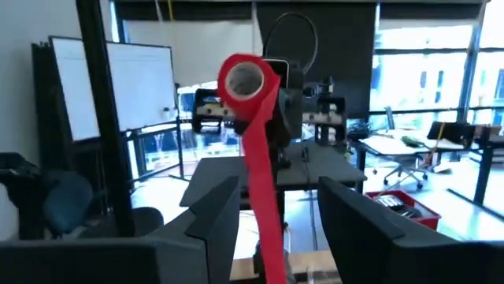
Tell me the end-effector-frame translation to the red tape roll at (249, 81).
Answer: 0.015 m left; 0.036 m up; 0.065 m forward
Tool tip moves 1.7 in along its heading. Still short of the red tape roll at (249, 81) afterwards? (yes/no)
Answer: yes
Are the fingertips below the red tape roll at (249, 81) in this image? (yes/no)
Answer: yes
